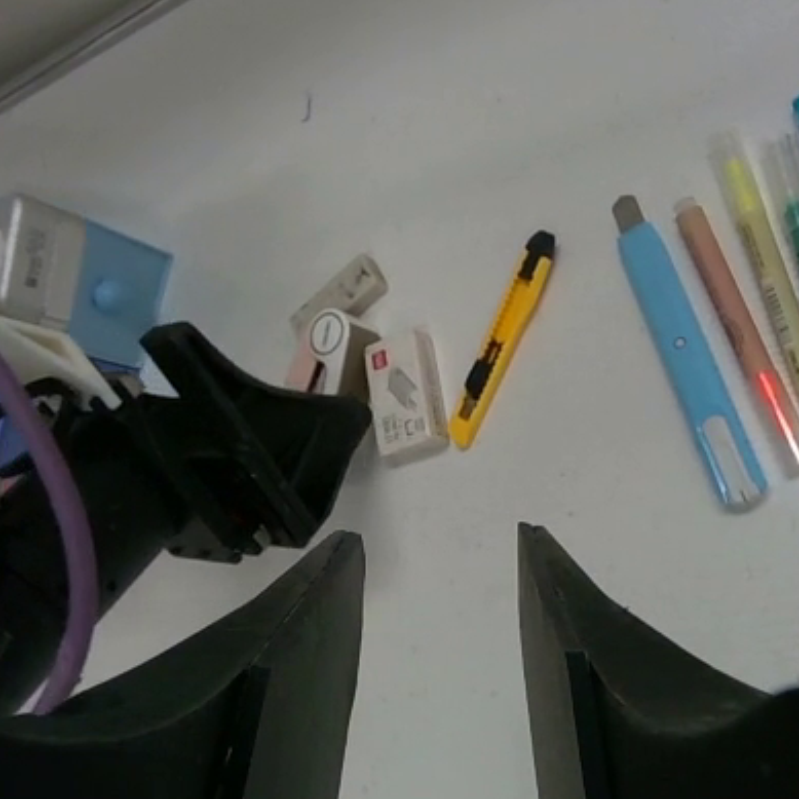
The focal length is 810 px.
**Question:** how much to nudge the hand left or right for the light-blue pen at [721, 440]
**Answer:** 102 mm to the right

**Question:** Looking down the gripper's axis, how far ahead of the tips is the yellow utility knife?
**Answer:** approx. 198 mm

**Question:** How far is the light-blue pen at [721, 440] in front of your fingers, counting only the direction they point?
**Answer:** approx. 115 mm

